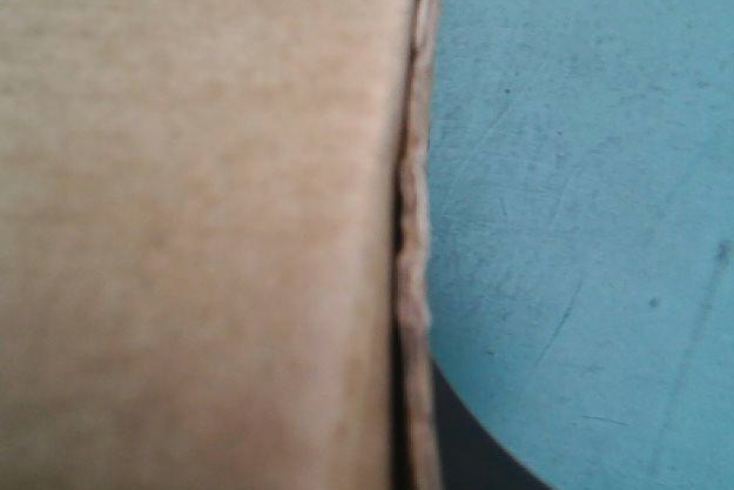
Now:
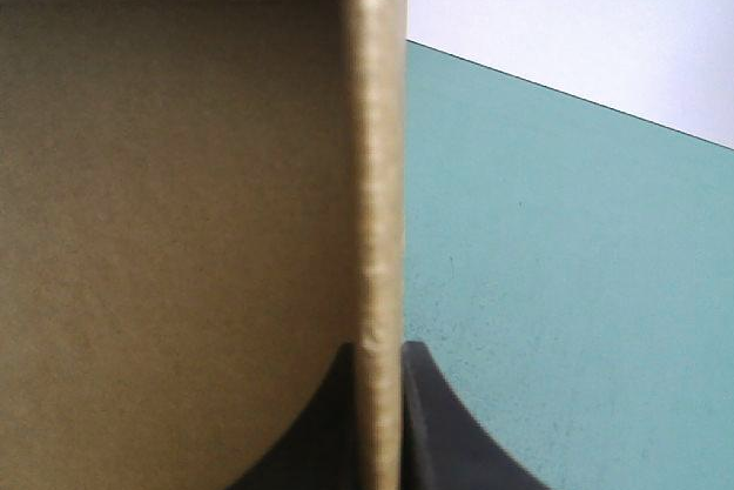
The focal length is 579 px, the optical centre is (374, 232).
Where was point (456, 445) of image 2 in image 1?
on the gripper
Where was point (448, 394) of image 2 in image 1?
on the gripper
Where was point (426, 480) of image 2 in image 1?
on the gripper
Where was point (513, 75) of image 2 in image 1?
out of view
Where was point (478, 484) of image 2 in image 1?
on the gripper
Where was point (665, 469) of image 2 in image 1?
out of view
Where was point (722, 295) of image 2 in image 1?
out of view
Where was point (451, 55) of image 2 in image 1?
out of view
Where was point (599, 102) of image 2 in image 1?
out of view
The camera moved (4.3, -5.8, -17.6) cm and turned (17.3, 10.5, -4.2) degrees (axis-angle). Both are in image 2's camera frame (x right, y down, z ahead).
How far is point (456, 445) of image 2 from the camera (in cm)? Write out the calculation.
Same point in image 1: it moves with the camera, so can't triangulate
Depth ~ 8.1 cm
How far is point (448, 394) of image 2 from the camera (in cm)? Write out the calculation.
Same point in image 1: it moves with the camera, so can't triangulate
Depth ~ 9.8 cm
